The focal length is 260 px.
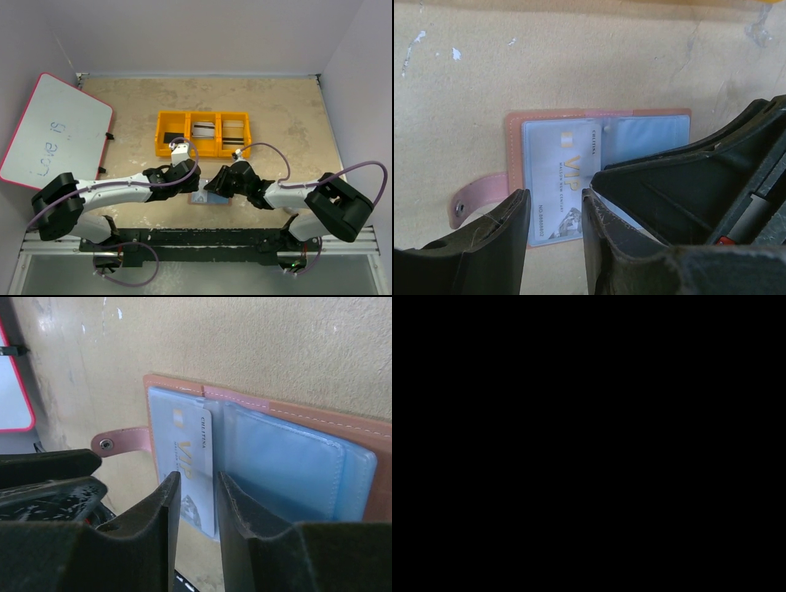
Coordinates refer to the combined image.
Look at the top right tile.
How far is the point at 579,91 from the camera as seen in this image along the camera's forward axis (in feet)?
0.65

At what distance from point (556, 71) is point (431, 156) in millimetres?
103

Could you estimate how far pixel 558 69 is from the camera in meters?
0.19

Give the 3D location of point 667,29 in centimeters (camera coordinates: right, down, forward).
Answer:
(6.3, -9.6, 22.2)

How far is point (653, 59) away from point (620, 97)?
0.142ft

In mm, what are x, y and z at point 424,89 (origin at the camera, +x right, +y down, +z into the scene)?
(-104, -36, 156)

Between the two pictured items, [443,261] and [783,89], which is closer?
[443,261]

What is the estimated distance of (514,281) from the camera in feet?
0.33

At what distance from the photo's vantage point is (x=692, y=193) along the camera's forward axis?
159mm

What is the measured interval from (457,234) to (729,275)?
7.5cm

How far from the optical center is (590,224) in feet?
0.32

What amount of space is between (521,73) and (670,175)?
11.9 centimetres

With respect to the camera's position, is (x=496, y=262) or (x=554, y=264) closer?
(x=496, y=262)

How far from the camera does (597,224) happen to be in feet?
0.30

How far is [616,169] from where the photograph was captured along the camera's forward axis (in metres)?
0.18

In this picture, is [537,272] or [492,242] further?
[537,272]

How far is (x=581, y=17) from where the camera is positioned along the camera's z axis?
0.19 m
